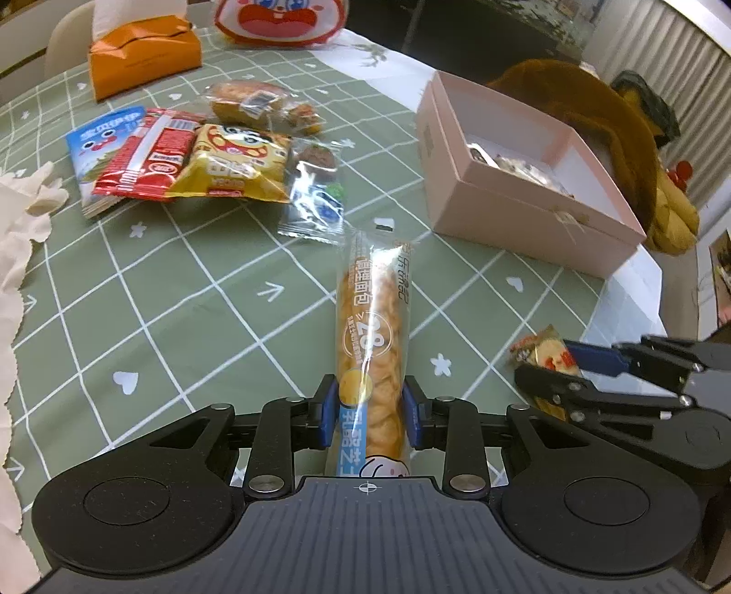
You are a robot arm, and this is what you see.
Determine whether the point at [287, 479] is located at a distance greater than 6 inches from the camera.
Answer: no
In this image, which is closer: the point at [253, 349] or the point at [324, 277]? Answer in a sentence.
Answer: I'd say the point at [253, 349].
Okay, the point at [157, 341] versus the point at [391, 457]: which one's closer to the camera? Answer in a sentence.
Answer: The closer one is the point at [391, 457].
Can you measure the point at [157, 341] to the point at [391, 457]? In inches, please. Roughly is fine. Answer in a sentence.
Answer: That's roughly 5 inches.
